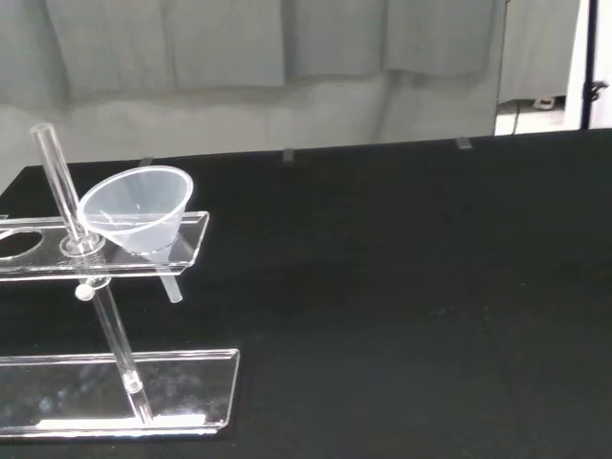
point (229, 101) depth estimate - 1.262 m
camera-to-point (406, 99) distance - 1.305 m
point (299, 366) distance from point (406, 99) - 0.858 m
d(point (86, 65), point (258, 327)) - 0.786 m
point (258, 327)-point (86, 65) closer to camera - Point (258, 327)
point (154, 145) z-depth - 1.309 m
nearest to cam (point (241, 260)|point (299, 366)) - Point (299, 366)
